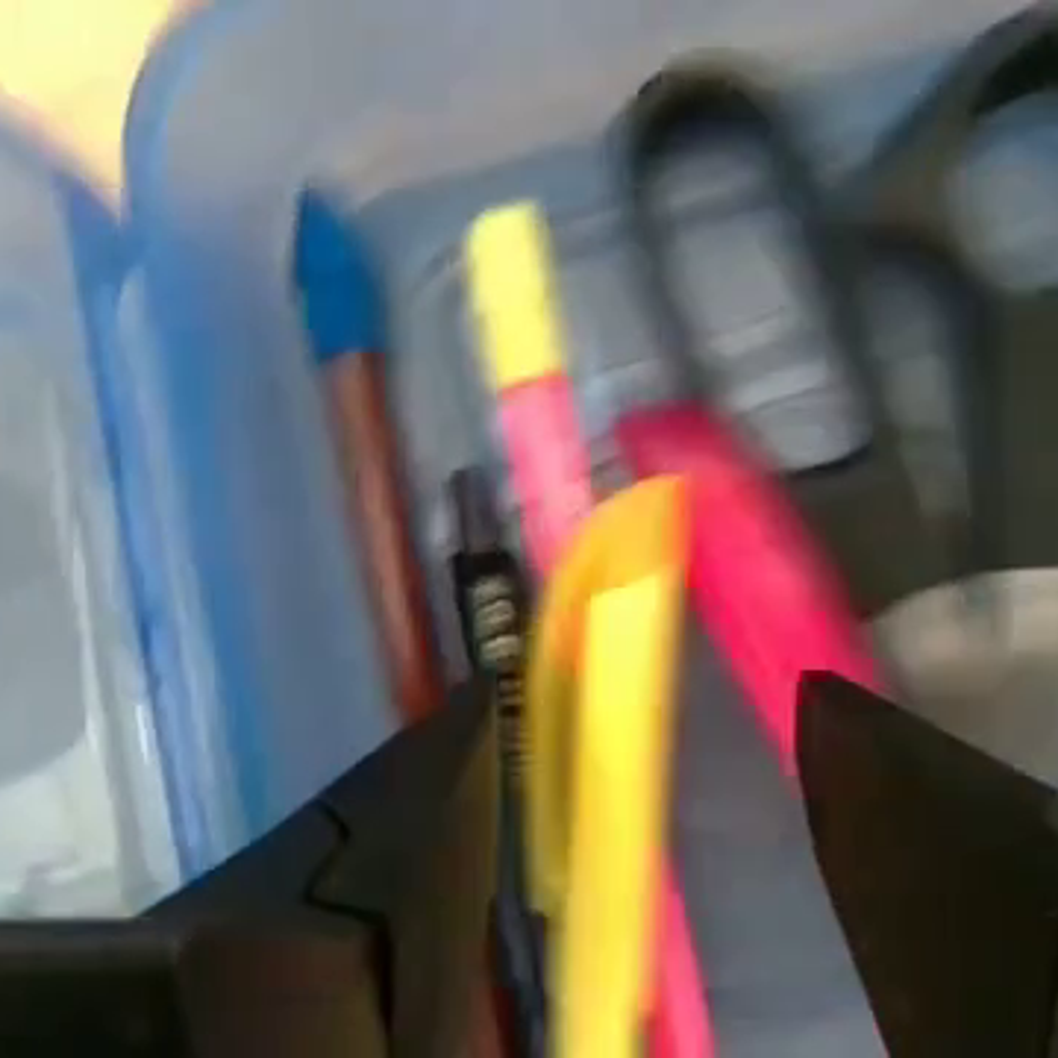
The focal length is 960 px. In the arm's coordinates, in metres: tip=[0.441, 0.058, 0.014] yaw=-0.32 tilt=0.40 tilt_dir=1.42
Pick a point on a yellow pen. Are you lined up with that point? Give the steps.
Yellow pen: pixel (601, 739)
Going straight down, the gripper lands at: (639, 706)
Gap right in the image ≈ -0.004 m
Gap up in the image ≈ -0.003 m
Image right, in the arm's axes = (cos(yaw), sin(yaw)) = (cos(-0.32), sin(-0.32)) = (0.949, -0.315)
Image up, in the arm's axes = (-sin(yaw), cos(yaw)) = (0.315, 0.949)
Move = gap right × image right + gap up × image up = -0.004 × (0.949, -0.315) + (-0.003) × (0.315, 0.949) = (-0.005, -0.002) m
New position = tip + move = (0.441, 0.058) + (-0.005, -0.002) = (0.436, 0.056) m
Length of the move = √((-0.005)² + (-0.002)²) = 0.005 m
Lined up (within 0.02 m)? 0.005 < 0.02, so yes
